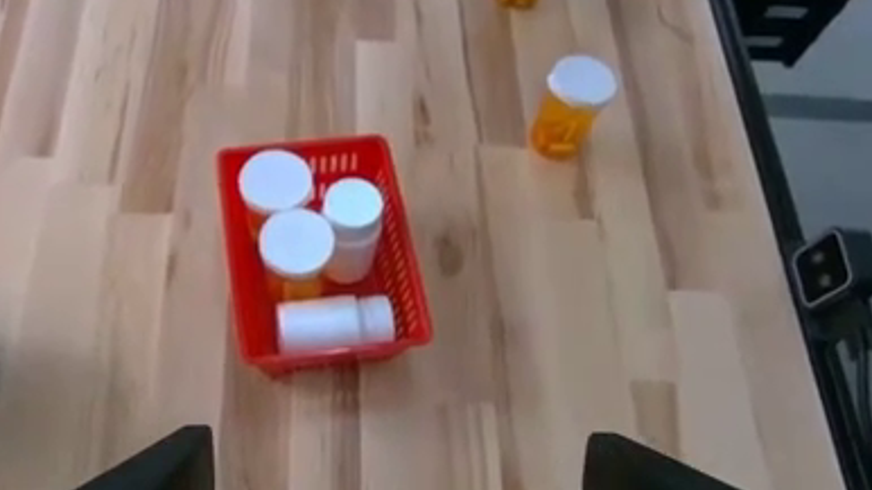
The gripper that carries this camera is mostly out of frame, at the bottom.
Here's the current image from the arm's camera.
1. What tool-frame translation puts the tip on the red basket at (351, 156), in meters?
left: 0.007, up: 0.006, forward: 0.406
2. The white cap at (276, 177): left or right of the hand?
left
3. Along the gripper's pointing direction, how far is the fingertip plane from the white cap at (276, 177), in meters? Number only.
0.366
